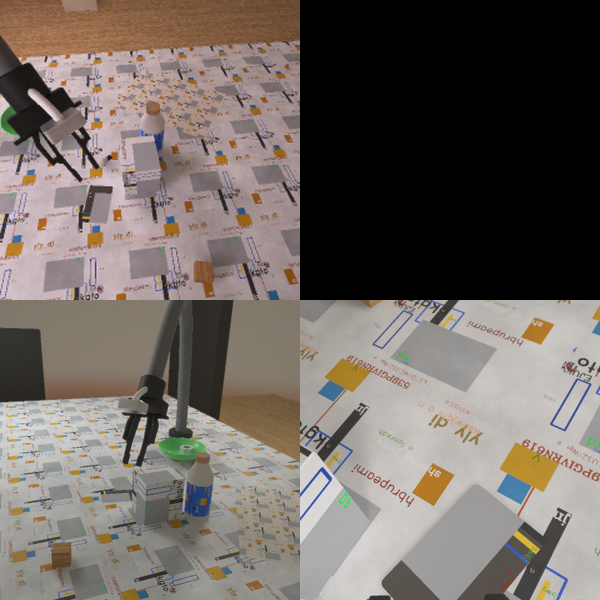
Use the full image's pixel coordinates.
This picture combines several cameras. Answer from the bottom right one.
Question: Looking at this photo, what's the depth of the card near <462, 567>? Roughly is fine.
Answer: 19 cm

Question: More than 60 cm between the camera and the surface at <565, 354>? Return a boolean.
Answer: false

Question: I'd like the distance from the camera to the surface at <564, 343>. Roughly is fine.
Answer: 27 cm

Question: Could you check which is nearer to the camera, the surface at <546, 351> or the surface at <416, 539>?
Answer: the surface at <416, 539>

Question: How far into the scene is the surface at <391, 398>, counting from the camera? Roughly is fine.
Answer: 25 cm

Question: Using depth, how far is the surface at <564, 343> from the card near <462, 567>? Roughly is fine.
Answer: 19 cm

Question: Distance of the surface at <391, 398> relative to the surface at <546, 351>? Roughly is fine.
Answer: 13 cm

